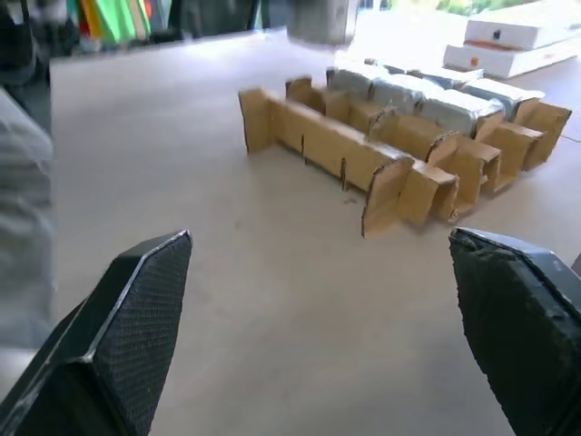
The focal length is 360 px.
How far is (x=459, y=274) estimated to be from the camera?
95 mm

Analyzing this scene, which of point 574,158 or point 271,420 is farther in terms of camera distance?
point 574,158

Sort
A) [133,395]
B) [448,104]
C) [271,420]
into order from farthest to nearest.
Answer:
1. [448,104]
2. [271,420]
3. [133,395]

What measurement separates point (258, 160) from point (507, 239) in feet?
0.742

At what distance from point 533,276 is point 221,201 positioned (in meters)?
0.201

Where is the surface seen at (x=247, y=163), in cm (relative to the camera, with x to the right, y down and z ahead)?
(-3.0, -4.2, 28.6)

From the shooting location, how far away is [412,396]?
116 mm

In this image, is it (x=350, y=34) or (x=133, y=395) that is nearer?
(x=133, y=395)

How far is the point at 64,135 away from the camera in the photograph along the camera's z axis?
1.153 feet

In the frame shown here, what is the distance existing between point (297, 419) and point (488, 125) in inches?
7.96

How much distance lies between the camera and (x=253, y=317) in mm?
165

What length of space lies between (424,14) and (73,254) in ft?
2.755

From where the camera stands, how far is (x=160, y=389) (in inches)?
3.05

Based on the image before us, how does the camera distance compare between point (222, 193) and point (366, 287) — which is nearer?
point (366, 287)

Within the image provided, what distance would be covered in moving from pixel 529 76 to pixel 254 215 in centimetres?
40.4

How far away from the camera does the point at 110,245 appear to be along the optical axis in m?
0.214

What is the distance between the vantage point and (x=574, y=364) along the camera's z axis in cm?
5.7

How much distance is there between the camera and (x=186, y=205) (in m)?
0.242

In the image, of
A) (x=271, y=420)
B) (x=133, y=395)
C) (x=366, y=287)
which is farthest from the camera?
(x=366, y=287)

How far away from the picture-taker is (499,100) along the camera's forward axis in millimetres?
242

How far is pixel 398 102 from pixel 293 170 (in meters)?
0.092

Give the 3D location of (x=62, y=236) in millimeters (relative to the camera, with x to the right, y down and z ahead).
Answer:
(-140, 12, 224)

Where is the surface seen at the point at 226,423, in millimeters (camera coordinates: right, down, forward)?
(-20, 72, 123)
